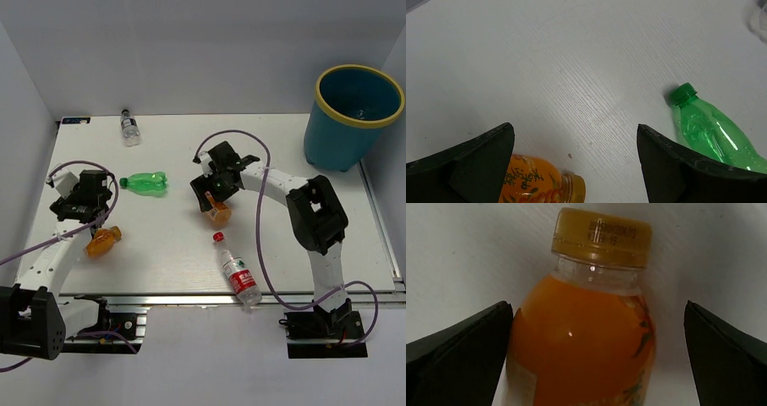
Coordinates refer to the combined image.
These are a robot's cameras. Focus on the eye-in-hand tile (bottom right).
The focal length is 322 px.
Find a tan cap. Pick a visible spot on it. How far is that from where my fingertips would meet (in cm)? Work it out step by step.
Where the fingertips would meet: pixel (597, 309), depth ≈ 14.9 cm
Tan cap: pixel (602, 239), depth ≈ 11.5 cm
Ahead = object depth − fingertip depth = 11.5 − 14.9 = -3.4 cm
Right of the fingertips ≈ 0.3 cm
Down from the fingertips ≈ -2.9 cm
Distance = √(ahead² + right² + down²) = √((-3.4)² + 0.3² + (-2.9)²) = 4.5 cm
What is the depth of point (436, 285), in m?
0.184
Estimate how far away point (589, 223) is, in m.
0.115
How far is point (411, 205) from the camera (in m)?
0.168
